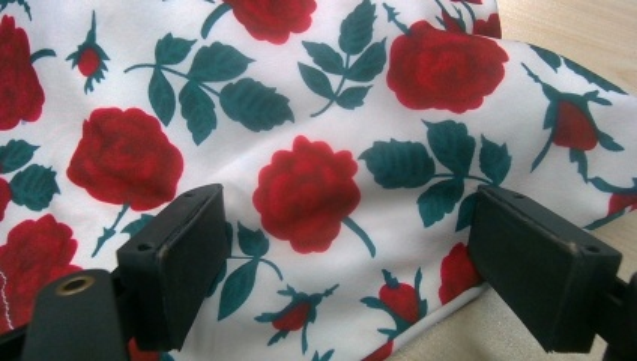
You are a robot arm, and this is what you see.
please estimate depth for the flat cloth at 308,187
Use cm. 8.4 cm
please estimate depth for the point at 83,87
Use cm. 9.4 cm
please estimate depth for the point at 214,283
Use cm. 8.2 cm
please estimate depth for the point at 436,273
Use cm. 8.5 cm
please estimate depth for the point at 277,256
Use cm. 8.4 cm
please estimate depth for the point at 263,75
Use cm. 9.1 cm
